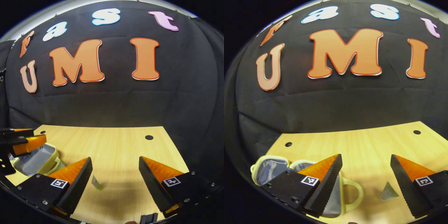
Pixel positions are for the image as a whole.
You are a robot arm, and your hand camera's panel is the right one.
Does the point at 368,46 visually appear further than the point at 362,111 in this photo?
No

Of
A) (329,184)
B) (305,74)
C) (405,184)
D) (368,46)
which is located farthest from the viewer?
(305,74)

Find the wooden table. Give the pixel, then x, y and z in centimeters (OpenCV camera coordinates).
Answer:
(367, 146), at (16.1, 21.4, 49.2)

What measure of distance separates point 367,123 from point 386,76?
1.157ft

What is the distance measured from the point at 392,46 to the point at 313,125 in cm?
72.2

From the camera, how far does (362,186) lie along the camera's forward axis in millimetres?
265

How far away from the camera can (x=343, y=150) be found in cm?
50.0

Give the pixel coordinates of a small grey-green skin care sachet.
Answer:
(389, 191)

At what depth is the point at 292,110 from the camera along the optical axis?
0.623 meters

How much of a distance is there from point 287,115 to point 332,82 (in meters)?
0.410

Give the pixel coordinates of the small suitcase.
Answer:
(267, 169)

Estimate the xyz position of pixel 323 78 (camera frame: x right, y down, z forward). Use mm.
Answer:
(-77, -194, 500)

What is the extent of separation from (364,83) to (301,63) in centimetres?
36.7

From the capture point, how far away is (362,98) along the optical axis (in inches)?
20.94

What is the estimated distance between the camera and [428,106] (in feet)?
1.606

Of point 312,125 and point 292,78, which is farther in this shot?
point 312,125

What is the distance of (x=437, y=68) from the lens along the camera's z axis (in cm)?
33.5

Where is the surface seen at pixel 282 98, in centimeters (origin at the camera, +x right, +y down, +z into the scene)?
(-35.6, -9.8, 57.8)

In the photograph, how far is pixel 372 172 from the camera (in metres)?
0.319

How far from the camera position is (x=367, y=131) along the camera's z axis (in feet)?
2.046
